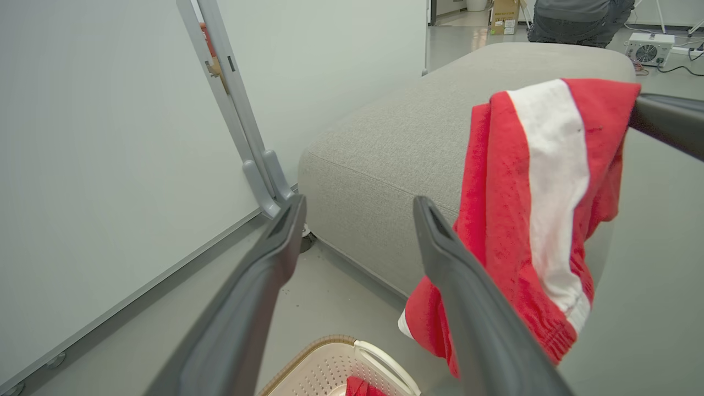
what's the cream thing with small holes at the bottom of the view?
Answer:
a plastic laundry basket
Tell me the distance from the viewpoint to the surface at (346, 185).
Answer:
49.2 cm
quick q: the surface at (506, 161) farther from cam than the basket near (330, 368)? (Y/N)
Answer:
N
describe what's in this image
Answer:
A wrist view shows two dark gripper fingers over a cream basket, with a red and white garment hanging from another dark tip at the right, beside a grey upholstered seat and white panels.
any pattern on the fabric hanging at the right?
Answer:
It has a wide white stripe running down the red fabric.
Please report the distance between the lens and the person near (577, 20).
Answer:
142.0 cm
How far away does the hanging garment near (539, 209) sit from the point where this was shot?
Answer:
14.5 cm
